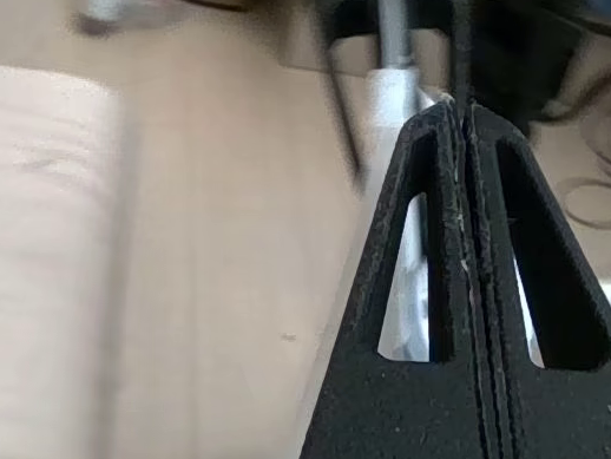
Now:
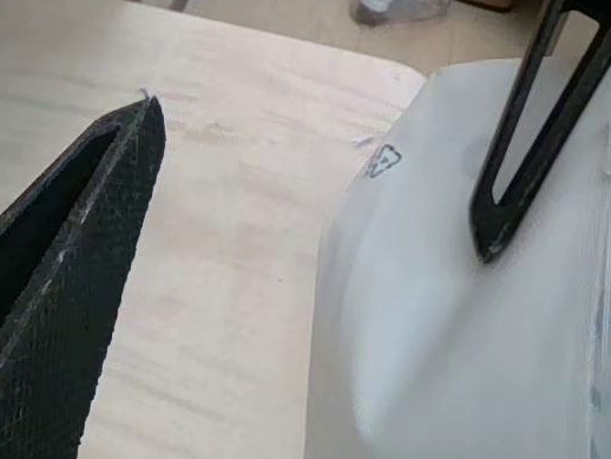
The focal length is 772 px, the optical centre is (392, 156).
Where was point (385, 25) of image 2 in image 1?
[113, 34]
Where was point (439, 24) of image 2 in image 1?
[173, 28]
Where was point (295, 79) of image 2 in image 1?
out of view
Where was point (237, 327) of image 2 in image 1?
out of view
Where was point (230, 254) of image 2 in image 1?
out of view
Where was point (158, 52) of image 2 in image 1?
out of view
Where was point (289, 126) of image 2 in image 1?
out of view
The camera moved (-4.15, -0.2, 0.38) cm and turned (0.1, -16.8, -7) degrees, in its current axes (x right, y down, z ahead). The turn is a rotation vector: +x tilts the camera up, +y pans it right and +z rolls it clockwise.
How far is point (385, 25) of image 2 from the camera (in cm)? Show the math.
Match in image 1: (113, 34)
Lens distortion: small
Without the rotation = (113, 34) rotated by (-0.1, 16.8, 7) degrees = (366, 24)
Shift in x = 366 - 385 = -19 px
Pixels from centre = 366 - 392 = -26 px
Depth = (focal length * move right - pixels from centre * move ahead) / shift = (772 * (-4.15) - (-26) * 0.38) / (-19) = (-3203.8 - (-9.88)) / (-19) = -3193.92 / (-19) = 168.1 cm
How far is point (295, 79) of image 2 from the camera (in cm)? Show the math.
Match in image 1: out of view, so can't triangulate
Depth by eye ≈ 41.3 cm
